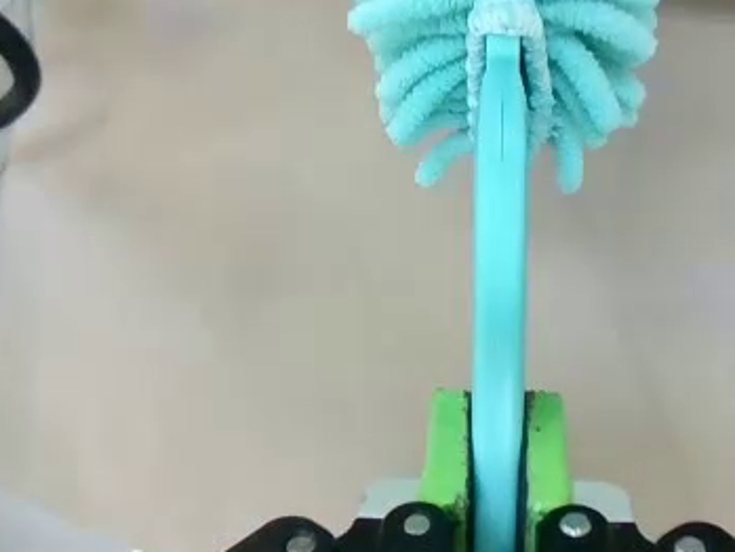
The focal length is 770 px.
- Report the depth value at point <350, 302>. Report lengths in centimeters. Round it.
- 49 centimeters
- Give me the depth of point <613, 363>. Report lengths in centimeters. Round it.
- 41 centimeters
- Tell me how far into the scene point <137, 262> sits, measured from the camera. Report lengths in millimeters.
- 578 millimeters
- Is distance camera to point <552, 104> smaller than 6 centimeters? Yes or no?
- no
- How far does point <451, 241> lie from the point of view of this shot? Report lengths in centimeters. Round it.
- 46 centimeters
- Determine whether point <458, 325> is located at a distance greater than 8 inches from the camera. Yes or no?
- yes
